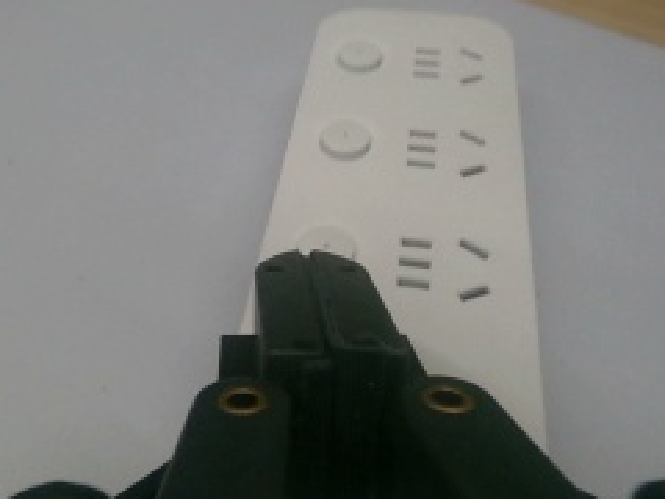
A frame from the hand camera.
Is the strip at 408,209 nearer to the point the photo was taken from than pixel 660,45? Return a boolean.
True
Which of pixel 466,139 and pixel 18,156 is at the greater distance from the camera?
Pixel 18,156, by depth.
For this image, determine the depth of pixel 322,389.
It's about 7.5 cm away.
